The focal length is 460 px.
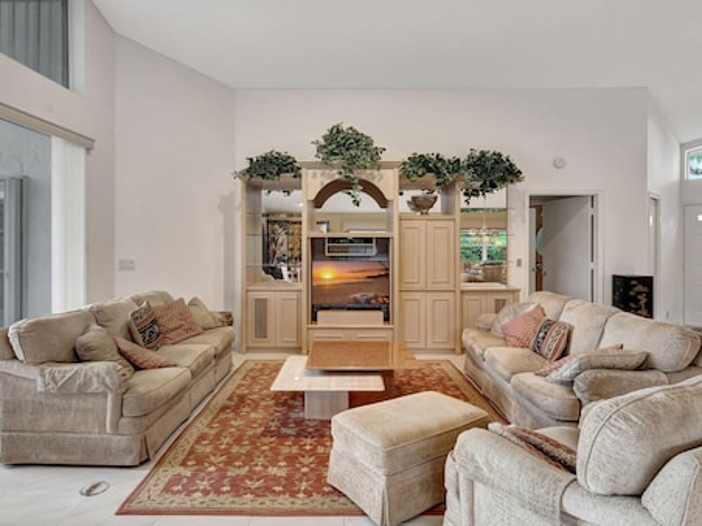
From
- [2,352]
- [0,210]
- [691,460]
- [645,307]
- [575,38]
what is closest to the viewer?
[691,460]

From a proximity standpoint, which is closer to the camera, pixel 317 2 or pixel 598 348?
pixel 598 348

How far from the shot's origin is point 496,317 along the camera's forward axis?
4.49 m

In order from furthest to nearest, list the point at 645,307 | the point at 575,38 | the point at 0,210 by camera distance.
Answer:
1. the point at 645,307
2. the point at 575,38
3. the point at 0,210

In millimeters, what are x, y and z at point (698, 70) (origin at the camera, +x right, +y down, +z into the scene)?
(3969, -2208, 5110)

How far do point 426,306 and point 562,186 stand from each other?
2.36m

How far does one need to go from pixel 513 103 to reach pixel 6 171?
213 inches

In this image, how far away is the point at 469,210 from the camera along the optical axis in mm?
5607

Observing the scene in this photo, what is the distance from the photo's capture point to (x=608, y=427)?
4.57ft

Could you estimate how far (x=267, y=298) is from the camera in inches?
211

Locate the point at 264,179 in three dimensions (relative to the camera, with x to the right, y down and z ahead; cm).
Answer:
(-101, -99, 530)

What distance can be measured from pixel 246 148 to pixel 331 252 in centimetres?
180

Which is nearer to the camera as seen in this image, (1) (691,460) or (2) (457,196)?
(1) (691,460)

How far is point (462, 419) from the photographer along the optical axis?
235cm

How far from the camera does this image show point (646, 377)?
108 inches

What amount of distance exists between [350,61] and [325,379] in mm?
3527

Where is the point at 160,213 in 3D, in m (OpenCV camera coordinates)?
(-2.13, -0.56, 5.10)

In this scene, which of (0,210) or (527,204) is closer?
(0,210)

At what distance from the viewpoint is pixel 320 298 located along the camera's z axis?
521 centimetres

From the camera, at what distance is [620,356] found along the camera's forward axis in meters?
2.81

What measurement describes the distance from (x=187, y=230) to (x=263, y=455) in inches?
127

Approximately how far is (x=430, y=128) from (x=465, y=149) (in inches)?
20.2

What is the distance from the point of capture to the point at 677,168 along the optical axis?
7.41 m
